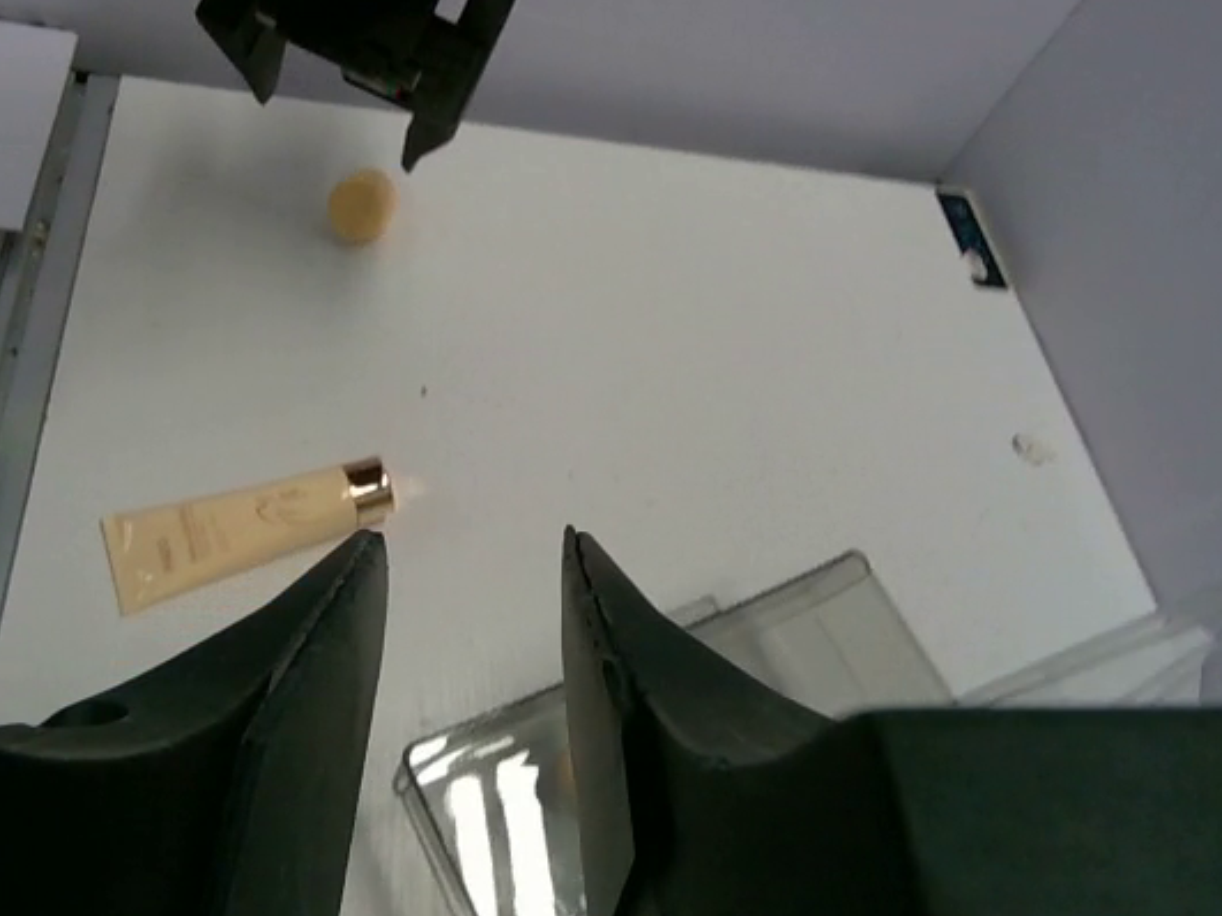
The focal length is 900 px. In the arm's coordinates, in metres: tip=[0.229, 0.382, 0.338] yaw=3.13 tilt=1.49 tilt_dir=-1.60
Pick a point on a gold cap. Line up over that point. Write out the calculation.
Gold cap: at (369, 486)
Spot straight below the gripper: (316, 877)
Gap right in the picture: about 0.001 m
Gap up in the picture: about 0.184 m
Picture right, in the arm's axes = (cos(yaw), sin(yaw)) = (cos(3.13), sin(3.13)) = (-1.000, 0.012)
Picture up, in the arm's axes = (-sin(yaw), cos(yaw)) = (-0.012, -1.000)
Move = gap right * picture right + gap up * picture up = 0.001 * (-1.000, 0.012) + 0.184 * (-0.012, -1.000) = (-0.003, -0.184) m
Target = tip + move = (0.229, 0.382) + (-0.003, -0.184) = (0.226, 0.198) m
Length of the move = sqrt((-0.003)^2 + (-0.184)^2) = 0.184 m
Lined up before the move (within 0.02 m)? 0.184 >= 0.02, so no
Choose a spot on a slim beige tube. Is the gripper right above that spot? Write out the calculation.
Slim beige tube: at (166, 548)
Spot straight below the gripper: (316, 877)
Gap right in the picture: about -0.095 m
Gap up in the picture: about 0.144 m
Picture right, in the arm's axes = (cos(yaw), sin(yaw)) = (cos(3.13), sin(3.13)) = (-1.000, 0.012)
Picture up, in the arm's axes = (-sin(yaw), cos(yaw)) = (-0.012, -1.000)
Move = gap right * picture right + gap up * picture up = -0.095 * (-1.000, 0.012) + 0.144 * (-0.012, -1.000) = (0.093, -0.145) m
Target = tip + move = (0.229, 0.382) + (0.093, -0.145) = (0.322, 0.237) m
Length of the move = sqrt(0.093^2 + (-0.145)^2) = 0.172 m
Lined up (within 0.02 m)? 0.172 >= 0.02, so no
